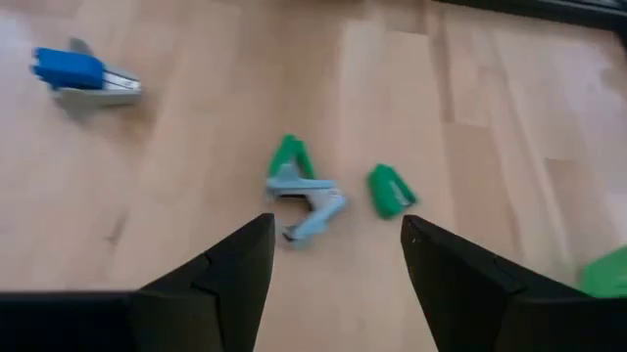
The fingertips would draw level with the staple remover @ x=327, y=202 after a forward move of 101 millimeters.
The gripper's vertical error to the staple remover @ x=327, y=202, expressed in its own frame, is 38 millimeters down.
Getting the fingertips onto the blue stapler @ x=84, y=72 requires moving 165 millimeters left, 46 millimeters up and 128 millimeters forward.
